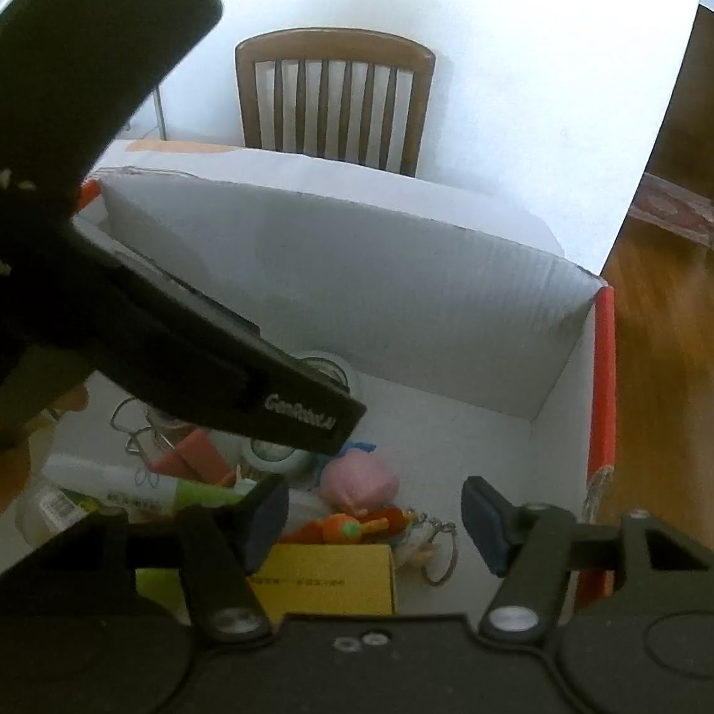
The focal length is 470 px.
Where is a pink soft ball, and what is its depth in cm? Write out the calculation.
Pixel: (356, 484)
Edges: (336, 507), (379, 461)
Apparent size = √((379 - 336)² + (507 - 461)²) = 63 px
Actual size ≈ 2.9 cm
Depth = focal length × actual size / apparent size = 470 × 2.9 / 63 = 21.6 cm
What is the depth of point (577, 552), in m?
0.08
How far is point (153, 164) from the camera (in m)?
0.44
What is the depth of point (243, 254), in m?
0.24
